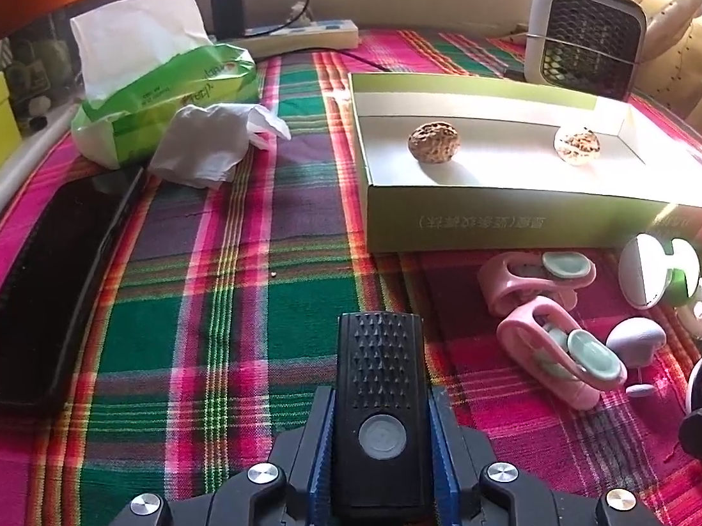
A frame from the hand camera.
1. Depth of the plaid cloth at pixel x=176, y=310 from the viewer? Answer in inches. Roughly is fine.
roughly 6 in
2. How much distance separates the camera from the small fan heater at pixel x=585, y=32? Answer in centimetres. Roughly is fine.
roughly 27 cm
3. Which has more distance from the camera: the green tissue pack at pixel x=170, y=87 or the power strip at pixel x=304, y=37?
the power strip
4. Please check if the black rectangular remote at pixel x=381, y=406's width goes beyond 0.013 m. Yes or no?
yes
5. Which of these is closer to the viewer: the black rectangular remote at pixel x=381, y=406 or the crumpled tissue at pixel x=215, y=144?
the black rectangular remote
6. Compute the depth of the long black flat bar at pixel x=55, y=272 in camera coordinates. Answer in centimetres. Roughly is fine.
roughly 15 cm
